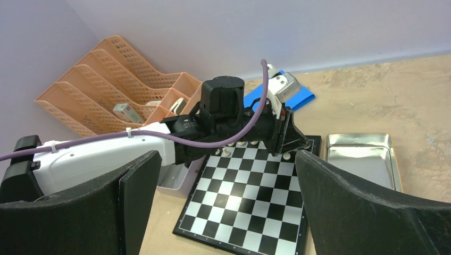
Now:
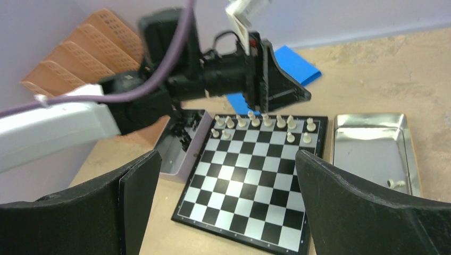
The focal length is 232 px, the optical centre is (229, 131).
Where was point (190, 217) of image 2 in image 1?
[191, 230]
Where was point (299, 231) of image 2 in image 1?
[294, 243]
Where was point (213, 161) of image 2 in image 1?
[213, 177]
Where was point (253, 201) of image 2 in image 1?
[251, 215]
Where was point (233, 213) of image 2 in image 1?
[232, 227]
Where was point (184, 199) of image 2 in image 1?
[186, 213]
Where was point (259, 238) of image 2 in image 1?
[257, 250]
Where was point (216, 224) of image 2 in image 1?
[215, 237]
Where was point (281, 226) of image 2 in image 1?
[277, 238]
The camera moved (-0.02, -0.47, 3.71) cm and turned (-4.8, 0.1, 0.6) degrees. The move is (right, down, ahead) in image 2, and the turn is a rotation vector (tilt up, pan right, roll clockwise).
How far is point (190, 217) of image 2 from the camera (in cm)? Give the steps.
Match in image 1: (191, 230)
Lens distortion: small
With the camera's turn undone = (191, 230) rotated by (4.8, -0.1, -0.6) degrees = (193, 208)
Disparity in y = 208 - 217 = -9 px, too small to triangulate
Depth ~ 47.5 cm
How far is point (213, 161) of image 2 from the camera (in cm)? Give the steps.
Match in image 1: (213, 177)
Lens distortion: small
With the camera's turn undone = (213, 177) rotated by (4.8, -0.1, -0.6) degrees = (213, 157)
Disparity in y = 157 - 161 = -4 px, too small to triangulate
Depth ~ 53.3 cm
